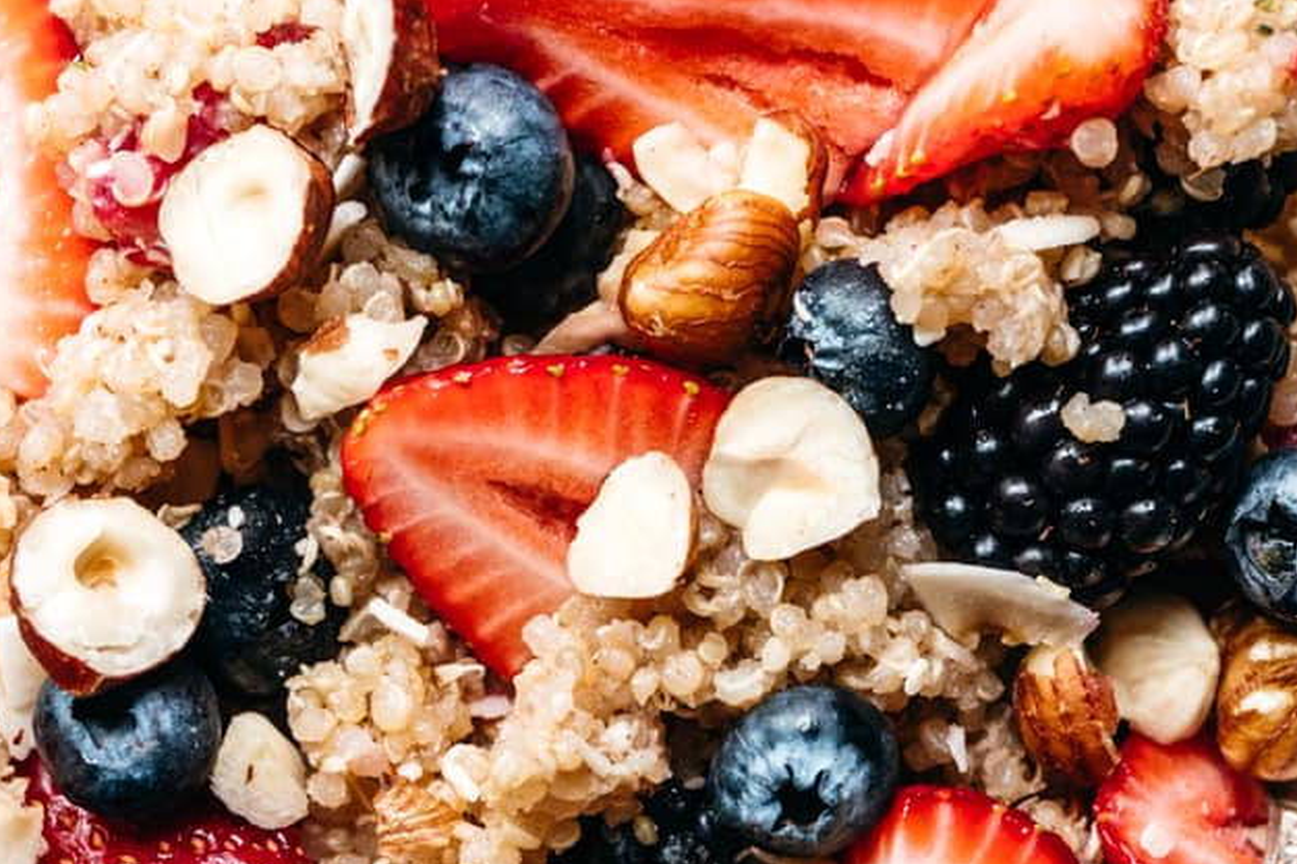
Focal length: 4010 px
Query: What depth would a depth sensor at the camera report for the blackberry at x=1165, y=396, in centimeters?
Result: ~30.2 cm.
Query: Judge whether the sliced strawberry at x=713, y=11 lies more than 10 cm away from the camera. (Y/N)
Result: Y.
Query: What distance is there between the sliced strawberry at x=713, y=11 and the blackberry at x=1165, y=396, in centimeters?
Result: ~4.6 cm.
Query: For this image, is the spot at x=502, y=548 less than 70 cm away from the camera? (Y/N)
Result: Y.
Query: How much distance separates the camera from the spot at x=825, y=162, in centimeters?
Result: ~31.2 cm.
